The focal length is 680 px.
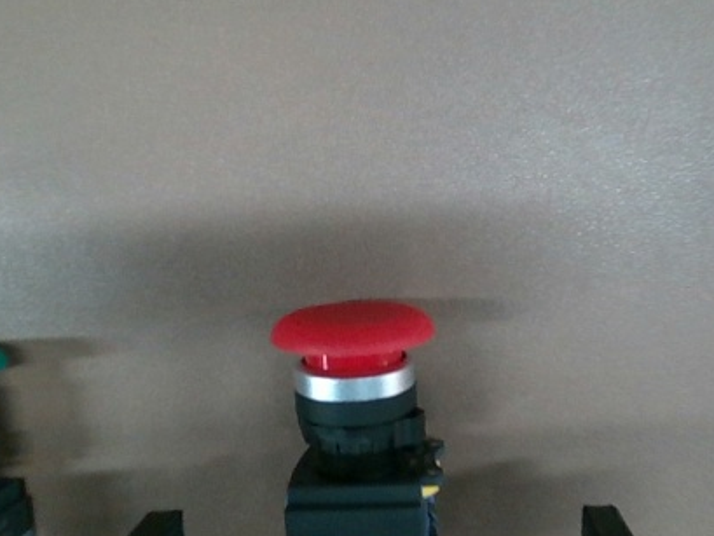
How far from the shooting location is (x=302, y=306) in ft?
0.608

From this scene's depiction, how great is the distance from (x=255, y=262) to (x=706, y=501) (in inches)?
5.44

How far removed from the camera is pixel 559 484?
17.8cm

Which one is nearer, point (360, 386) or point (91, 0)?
point (360, 386)

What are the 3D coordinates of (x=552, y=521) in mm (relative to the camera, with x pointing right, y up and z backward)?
(54, -69, -179)

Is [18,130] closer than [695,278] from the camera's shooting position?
No

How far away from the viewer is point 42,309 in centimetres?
19.5

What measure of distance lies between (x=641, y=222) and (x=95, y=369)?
0.503 ft

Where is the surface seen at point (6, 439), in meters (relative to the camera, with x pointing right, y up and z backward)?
(-0.098, -0.048, -0.199)

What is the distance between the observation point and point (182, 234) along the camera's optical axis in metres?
0.188

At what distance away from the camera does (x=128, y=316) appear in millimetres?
192

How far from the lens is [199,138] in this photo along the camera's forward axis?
7.31 inches

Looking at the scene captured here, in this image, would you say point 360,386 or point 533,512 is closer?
point 360,386

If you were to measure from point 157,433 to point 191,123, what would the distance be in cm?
8.6

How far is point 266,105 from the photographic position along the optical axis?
183 millimetres

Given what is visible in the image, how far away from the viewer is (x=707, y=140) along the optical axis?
0.547 feet

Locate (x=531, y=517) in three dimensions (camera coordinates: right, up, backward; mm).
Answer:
(48, -69, -180)

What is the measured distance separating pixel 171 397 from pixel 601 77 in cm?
14.4

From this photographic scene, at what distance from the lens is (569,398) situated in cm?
17.6

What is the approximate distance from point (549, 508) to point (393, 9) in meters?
0.140

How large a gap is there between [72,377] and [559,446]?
0.135 m
